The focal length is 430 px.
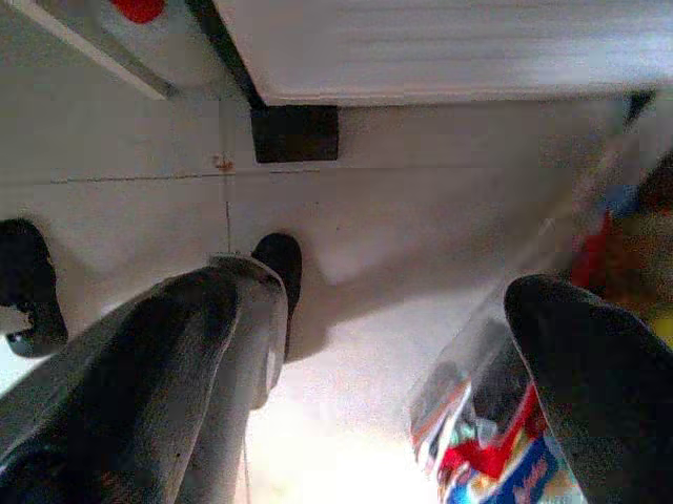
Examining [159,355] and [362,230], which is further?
[362,230]

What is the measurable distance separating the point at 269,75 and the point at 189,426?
17.89 inches

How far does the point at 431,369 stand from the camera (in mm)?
651

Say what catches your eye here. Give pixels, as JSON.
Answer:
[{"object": "crinkly plastic bag", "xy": [493, 440]}]

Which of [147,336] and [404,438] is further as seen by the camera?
[404,438]

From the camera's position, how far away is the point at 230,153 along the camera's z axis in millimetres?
593

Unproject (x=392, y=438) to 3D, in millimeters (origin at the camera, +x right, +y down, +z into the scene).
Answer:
(92, 293, 663)

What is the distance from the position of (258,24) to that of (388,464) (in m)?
0.633

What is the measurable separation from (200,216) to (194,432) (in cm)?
56.1

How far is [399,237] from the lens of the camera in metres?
0.623

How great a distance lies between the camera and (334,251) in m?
0.619

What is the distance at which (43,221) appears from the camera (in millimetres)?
588

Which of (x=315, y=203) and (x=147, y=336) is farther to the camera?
(x=315, y=203)

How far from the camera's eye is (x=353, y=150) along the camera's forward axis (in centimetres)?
59.9

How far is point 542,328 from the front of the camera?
0.084 m

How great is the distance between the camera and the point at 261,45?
0.393 m

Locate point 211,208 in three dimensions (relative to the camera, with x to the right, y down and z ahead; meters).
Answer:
(-0.173, -0.061, 0.602)

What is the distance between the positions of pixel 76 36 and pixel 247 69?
0.158 m
